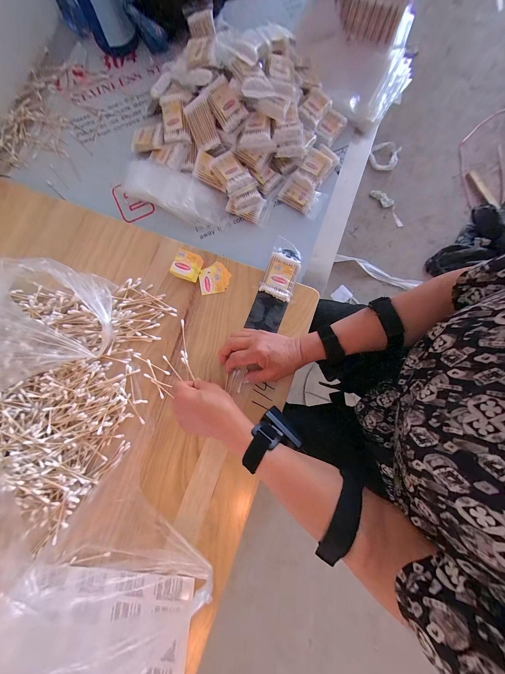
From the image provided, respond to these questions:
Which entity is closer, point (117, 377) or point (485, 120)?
point (117, 377)

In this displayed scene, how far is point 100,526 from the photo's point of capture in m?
0.34

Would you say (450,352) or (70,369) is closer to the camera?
(450,352)

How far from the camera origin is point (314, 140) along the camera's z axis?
0.48m

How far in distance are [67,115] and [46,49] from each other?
172 millimetres

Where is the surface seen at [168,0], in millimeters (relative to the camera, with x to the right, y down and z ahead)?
(-181, -725, 477)

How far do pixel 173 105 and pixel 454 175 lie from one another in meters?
1.25

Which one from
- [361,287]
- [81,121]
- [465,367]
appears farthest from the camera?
[361,287]

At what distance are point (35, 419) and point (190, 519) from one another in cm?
29.5

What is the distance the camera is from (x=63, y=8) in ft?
1.60

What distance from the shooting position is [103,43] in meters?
0.50

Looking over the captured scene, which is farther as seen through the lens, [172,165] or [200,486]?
[172,165]

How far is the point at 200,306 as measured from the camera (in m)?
0.41

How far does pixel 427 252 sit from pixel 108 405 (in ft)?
4.24

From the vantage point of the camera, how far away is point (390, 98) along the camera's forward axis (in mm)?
505

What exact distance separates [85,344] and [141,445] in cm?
19.3

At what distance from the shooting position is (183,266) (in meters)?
0.39

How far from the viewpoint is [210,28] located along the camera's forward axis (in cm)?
49.8

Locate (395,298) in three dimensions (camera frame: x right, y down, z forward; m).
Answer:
(0.195, -0.053, 0.301)

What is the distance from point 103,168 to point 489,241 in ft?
4.58

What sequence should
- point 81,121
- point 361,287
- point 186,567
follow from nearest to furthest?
point 186,567 → point 81,121 → point 361,287

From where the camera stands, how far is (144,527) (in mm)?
349

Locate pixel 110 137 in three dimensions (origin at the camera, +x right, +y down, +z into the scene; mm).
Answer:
(-316, -444, 492)
